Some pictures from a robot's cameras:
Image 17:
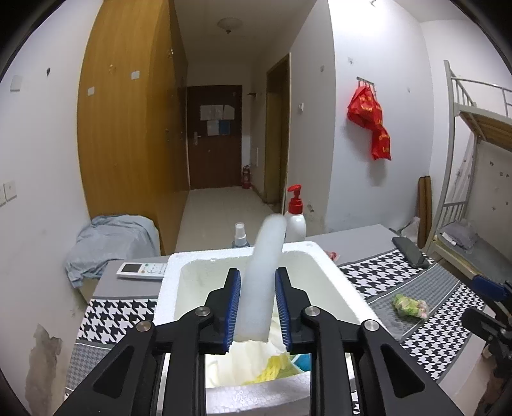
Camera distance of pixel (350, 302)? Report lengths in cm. Pixel (350, 302) appears at a camera distance of 14.9 centimeters.
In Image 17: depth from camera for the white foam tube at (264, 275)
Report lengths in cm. The camera is separated from the white foam tube at (264, 275) by 12.1 centimeters.
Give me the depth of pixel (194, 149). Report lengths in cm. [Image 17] The z-distance from the camera to pixel (194, 149) is 344.4 centimeters.
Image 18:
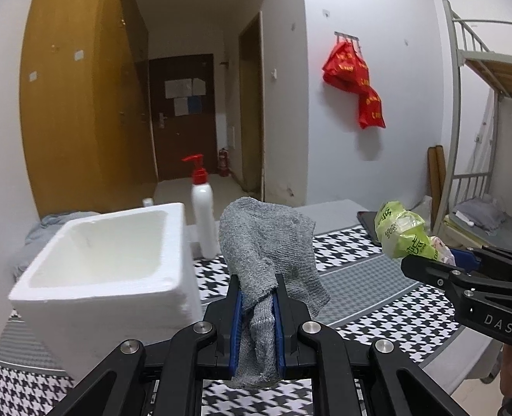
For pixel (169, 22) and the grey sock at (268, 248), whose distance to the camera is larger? Comparing how far pixel (169, 22) and the grey sock at (268, 248) are from the camera, the farther is pixel (169, 22).
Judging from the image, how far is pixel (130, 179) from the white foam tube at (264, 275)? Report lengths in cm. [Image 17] Going straight from pixel (130, 179) to the white foam tube at (264, 275) covers 136.3 centimeters.
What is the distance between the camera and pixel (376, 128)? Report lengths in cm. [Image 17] The camera's distance to pixel (376, 128) comes out to 118.2 centimeters.
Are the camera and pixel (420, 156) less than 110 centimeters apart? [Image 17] no
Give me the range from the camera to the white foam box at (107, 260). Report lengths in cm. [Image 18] Along the camera's viewing axis, the white foam box at (107, 260) is 28.8 centimeters out.
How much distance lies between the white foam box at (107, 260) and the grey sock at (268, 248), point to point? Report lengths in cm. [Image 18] The direct distance between the white foam box at (107, 260) and the grey sock at (268, 248) works out to 27.4 centimeters.
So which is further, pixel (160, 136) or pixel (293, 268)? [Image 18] Ranking pixel (160, 136) and pixel (293, 268) by depth, the farther comes out as pixel (160, 136).
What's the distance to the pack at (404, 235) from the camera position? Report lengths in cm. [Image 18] Relative to the camera, the pack at (404, 235) sits at a depth of 14.7 centimeters.
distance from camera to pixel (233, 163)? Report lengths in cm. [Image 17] By my estimate, pixel (233, 163) is 376.6 centimeters from the camera.
